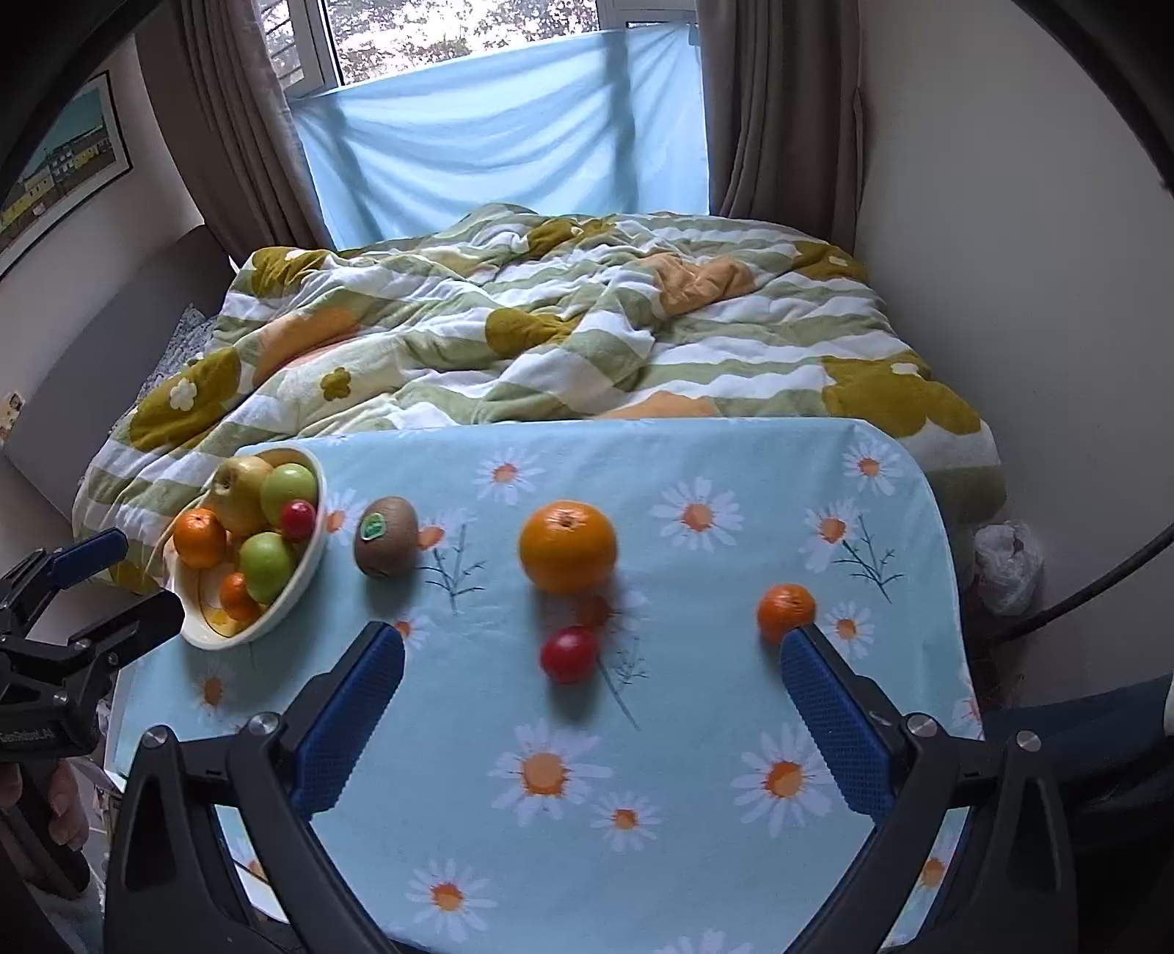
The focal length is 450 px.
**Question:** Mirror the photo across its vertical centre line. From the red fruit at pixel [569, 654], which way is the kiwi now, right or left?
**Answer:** right

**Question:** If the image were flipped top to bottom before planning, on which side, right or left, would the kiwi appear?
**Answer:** left

